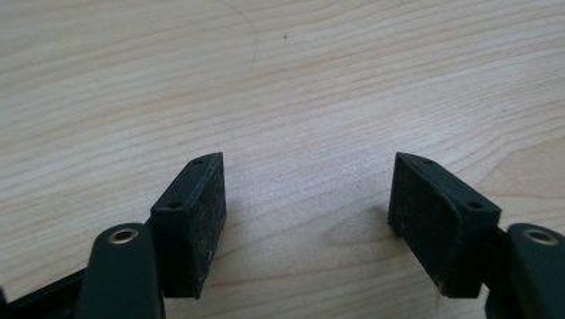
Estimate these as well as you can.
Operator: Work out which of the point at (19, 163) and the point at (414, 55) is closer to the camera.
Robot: the point at (19, 163)
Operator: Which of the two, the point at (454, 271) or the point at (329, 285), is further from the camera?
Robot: the point at (329, 285)
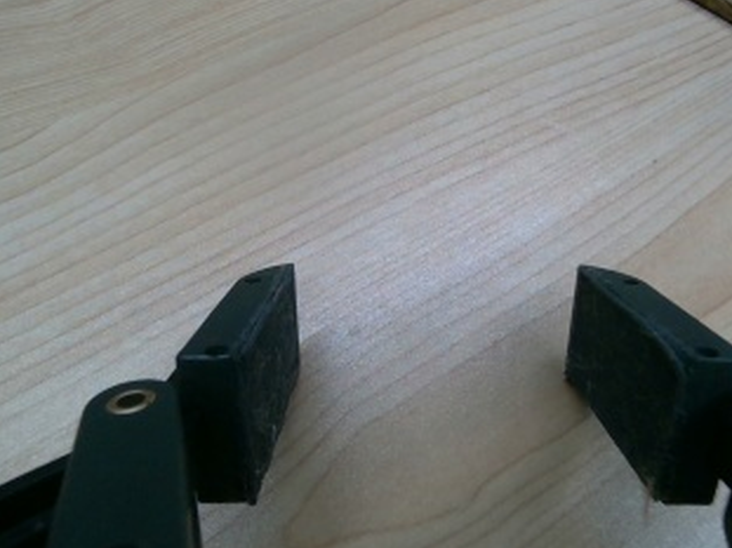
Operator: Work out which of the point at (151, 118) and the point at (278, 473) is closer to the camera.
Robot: the point at (278, 473)
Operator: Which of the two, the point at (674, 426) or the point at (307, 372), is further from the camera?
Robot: the point at (307, 372)
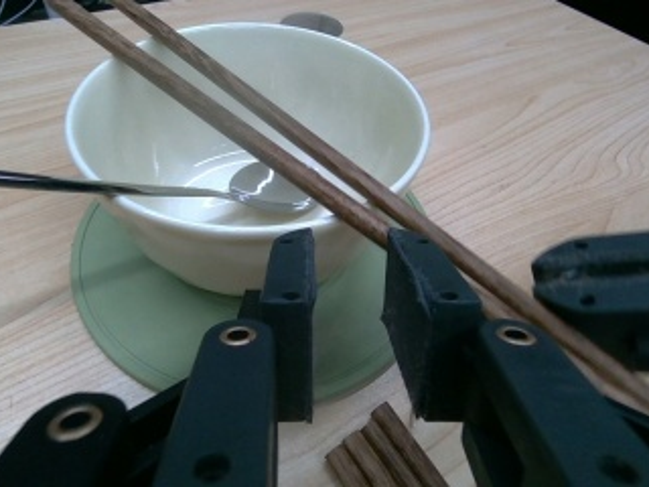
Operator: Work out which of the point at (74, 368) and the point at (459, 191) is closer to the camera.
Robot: the point at (74, 368)
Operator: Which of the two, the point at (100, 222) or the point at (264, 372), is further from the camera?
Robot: the point at (100, 222)
